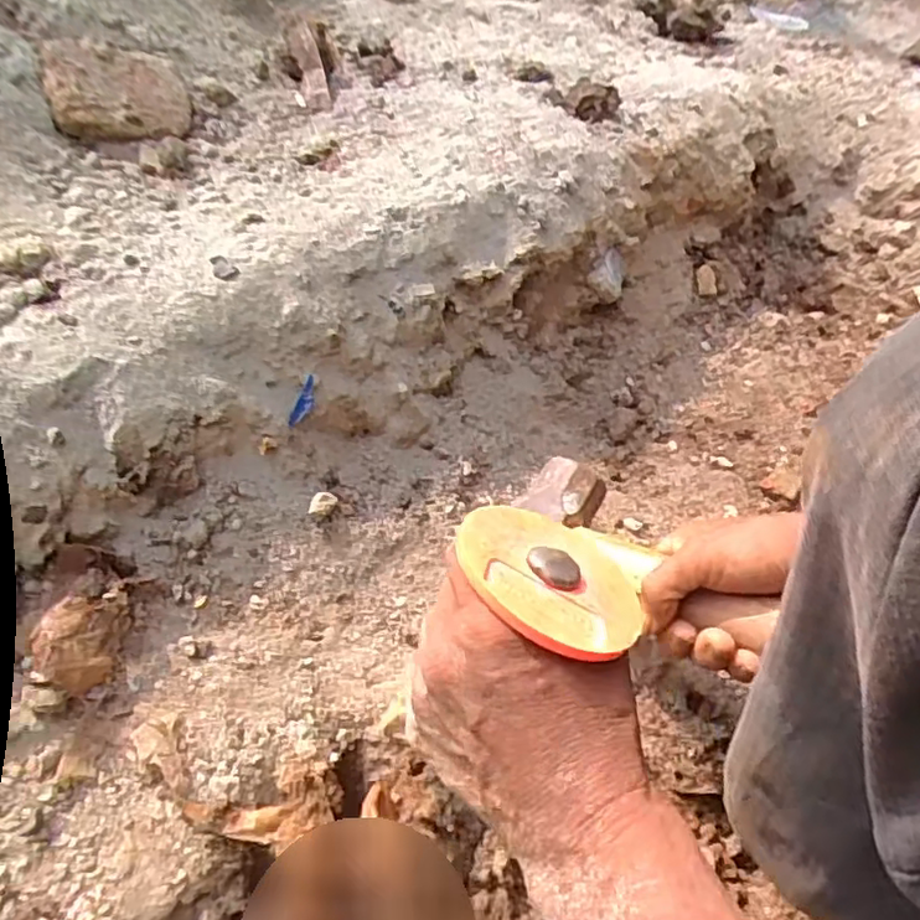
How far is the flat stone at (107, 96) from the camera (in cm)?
59.4
